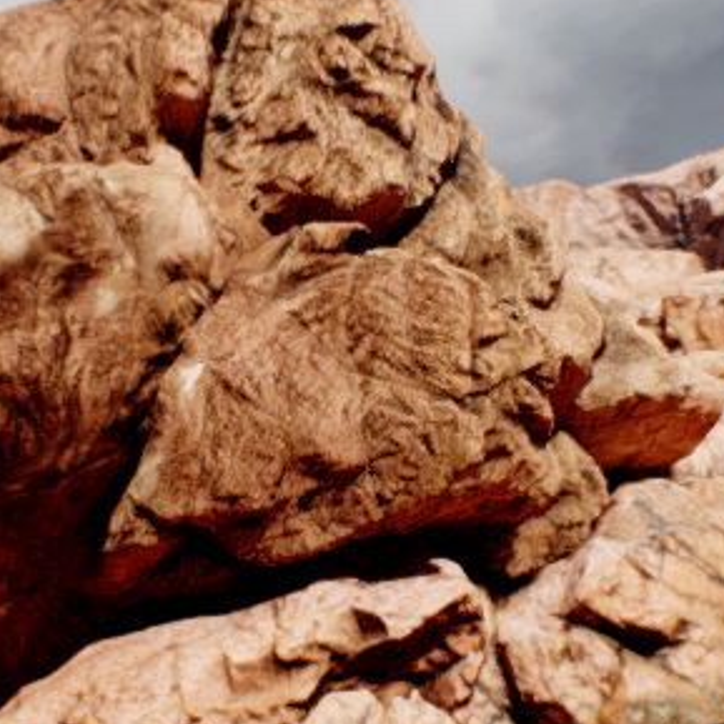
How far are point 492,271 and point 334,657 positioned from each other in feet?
47.2

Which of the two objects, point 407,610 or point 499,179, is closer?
point 407,610

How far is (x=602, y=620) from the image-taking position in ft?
88.4

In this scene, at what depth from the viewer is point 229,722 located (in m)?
21.5

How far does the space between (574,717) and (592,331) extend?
13188 mm

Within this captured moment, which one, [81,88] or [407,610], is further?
[81,88]

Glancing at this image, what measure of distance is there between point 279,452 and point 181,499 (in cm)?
302

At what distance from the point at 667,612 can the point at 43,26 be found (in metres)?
30.0

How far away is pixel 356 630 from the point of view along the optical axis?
23.8 meters

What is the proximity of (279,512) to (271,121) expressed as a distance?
13.7 meters

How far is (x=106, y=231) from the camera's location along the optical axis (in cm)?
2128

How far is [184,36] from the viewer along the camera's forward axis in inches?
1023

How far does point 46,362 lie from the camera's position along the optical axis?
62.0 ft

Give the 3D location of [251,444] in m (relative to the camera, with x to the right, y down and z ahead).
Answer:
(-3.09, 2.32, 22.37)

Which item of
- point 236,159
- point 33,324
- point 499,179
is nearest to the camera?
point 33,324

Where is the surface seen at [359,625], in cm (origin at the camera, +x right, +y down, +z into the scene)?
(-8, 786, 2380)

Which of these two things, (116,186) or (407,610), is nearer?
(116,186)

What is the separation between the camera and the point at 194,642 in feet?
73.9

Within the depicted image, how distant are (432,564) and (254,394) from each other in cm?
935

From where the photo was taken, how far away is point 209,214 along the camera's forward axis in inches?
999

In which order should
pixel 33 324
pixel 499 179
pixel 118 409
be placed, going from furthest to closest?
pixel 499 179, pixel 118 409, pixel 33 324

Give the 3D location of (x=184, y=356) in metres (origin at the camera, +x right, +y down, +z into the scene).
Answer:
(-5.19, -0.14, 23.36)

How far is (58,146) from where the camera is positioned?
27.7 meters
